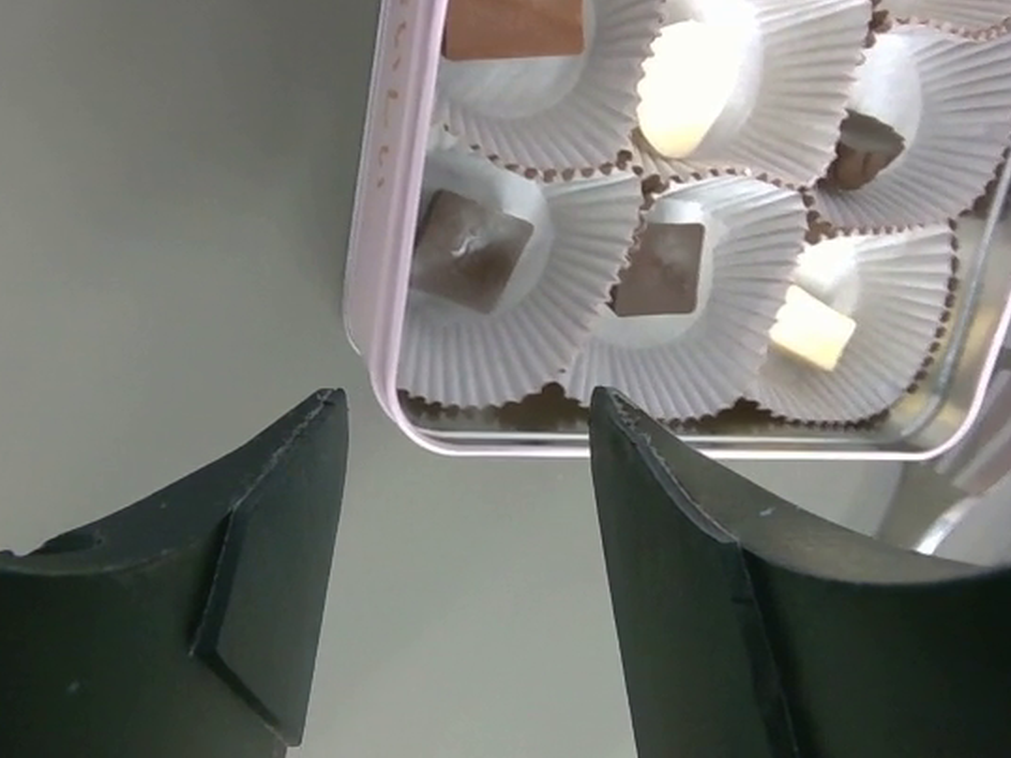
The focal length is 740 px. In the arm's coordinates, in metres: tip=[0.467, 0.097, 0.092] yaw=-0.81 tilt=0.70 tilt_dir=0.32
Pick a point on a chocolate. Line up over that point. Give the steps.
Chocolate: pixel (509, 12)
Spot straight below the gripper: (405, 342)
Error right in the image: about 0.025 m
Error up in the image: about 0.081 m
Image right, in the arm's axes = (cos(yaw), sin(yaw)) = (cos(-0.81), sin(-0.81)) = (0.689, -0.724)
Image up, in the arm's axes = (-sin(yaw), cos(yaw)) = (0.724, 0.689)
Move = error right * image right + error up * image up = 0.025 * (0.689, -0.724) + 0.081 * (0.724, 0.689) = (0.076, 0.038) m
New position = tip + move = (0.467, 0.097) + (0.076, 0.038) = (0.543, 0.135) m
Distance to move = sqrt(0.076^2 + 0.038^2) = 0.085 m
Lined up to begin with (within 0.02 m)? 0.085 >= 0.02, so no
